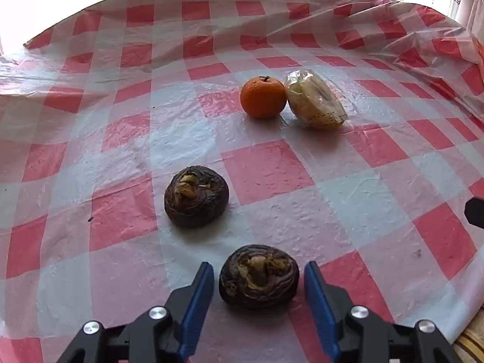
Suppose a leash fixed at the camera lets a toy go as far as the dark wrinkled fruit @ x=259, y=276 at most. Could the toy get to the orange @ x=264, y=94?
no
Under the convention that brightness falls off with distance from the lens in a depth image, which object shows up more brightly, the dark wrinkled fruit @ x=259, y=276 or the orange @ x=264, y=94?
the dark wrinkled fruit
